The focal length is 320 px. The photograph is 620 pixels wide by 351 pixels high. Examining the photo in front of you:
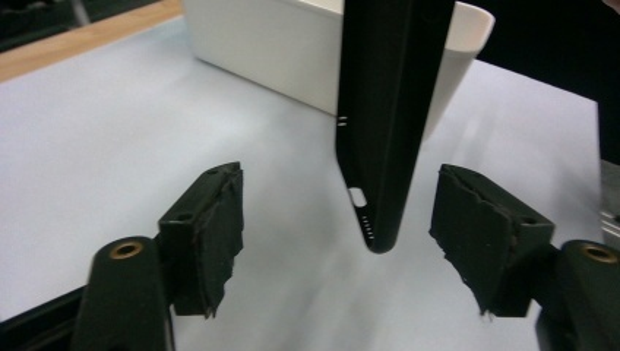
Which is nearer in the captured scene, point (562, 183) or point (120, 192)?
point (120, 192)

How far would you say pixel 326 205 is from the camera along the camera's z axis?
0.233 metres

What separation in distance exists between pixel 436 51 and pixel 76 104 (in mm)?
309

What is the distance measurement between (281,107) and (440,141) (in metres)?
0.154

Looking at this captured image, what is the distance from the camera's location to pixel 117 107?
28.2cm

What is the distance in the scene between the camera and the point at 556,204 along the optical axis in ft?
0.846

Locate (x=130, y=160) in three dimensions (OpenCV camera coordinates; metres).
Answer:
(-0.138, -0.012, 0.243)

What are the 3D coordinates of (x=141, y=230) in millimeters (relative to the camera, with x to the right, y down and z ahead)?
(-109, 35, 204)

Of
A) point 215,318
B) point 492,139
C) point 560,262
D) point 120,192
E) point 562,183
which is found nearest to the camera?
point 560,262

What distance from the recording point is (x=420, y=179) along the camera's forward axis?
261 millimetres

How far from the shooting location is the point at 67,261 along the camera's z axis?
186 mm

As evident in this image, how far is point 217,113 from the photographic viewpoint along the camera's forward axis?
0.291 meters

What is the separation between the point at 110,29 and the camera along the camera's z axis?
0.417m

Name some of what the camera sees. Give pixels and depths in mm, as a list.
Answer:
- white mat (95, 132): 259 mm

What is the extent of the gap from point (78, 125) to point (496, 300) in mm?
312

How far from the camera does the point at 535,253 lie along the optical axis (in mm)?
69

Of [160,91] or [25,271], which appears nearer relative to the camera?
[25,271]

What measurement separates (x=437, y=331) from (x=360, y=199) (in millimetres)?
91
